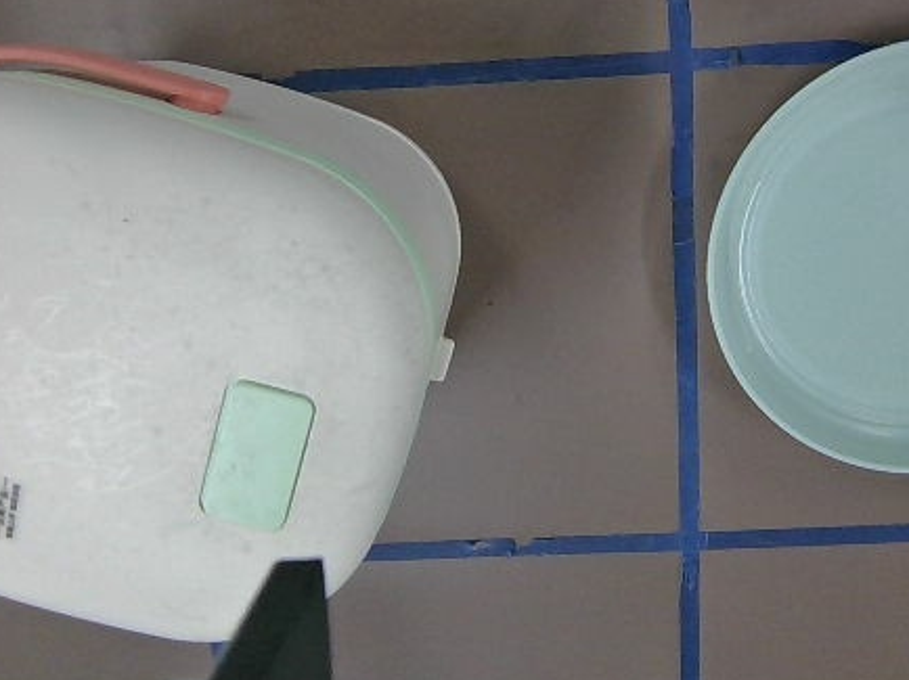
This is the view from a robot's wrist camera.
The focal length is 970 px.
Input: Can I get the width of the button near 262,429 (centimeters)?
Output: around 2.6 centimeters
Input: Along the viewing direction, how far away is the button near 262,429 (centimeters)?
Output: around 27.9 centimeters
